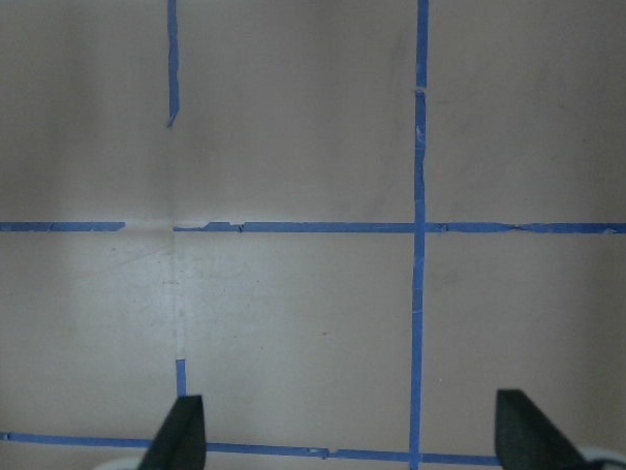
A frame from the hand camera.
From the camera's viewpoint, the farther of pixel [616, 210] and pixel [33, 404] is pixel [33, 404].
Measured point to point, pixel [33, 404] and pixel [437, 70] are 55.6 cm apart.
From pixel [383, 282] to pixel [463, 400] it is 14.5 cm.
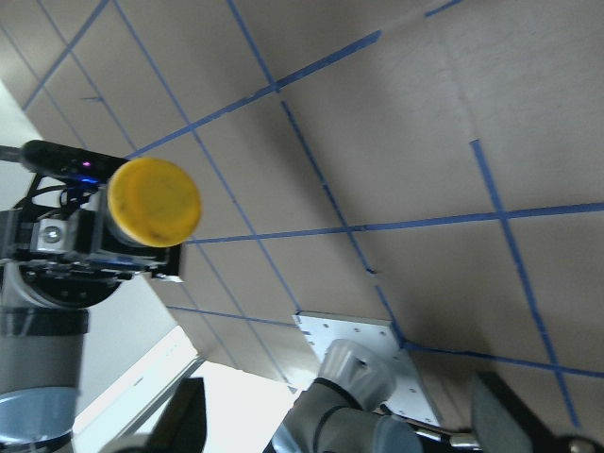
From the camera's viewpoint, the farther of pixel [198, 152] and pixel [302, 101] is pixel [198, 152].
Measured point to point, pixel [198, 152] and pixel [569, 220] are 60.6 cm apart.
From pixel [28, 45] to pixel [172, 293] it is 74.1 cm.
